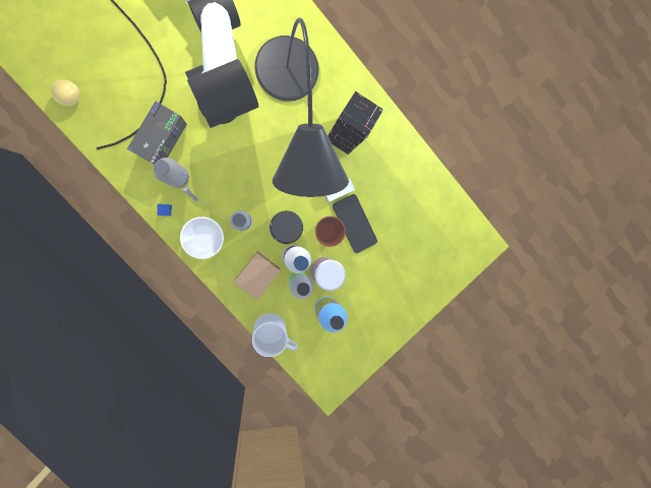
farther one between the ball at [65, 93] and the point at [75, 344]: point at [75, 344]
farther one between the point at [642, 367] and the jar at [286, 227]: point at [642, 367]
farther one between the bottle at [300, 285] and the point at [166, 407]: point at [166, 407]
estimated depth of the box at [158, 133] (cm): 92.9
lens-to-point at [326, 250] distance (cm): 107.2
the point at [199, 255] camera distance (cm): 100.5
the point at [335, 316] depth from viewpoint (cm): 91.6
